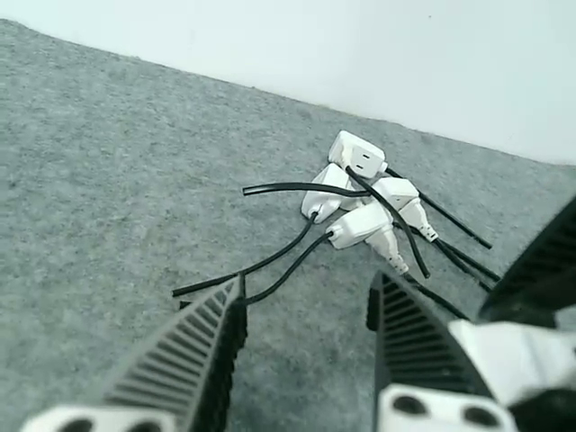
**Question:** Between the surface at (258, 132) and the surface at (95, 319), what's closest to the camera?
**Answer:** The surface at (95, 319)

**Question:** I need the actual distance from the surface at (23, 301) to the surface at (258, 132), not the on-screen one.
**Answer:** 251 mm

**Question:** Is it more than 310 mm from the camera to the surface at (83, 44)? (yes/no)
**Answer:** Yes

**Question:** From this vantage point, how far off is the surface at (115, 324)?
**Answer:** 211 mm

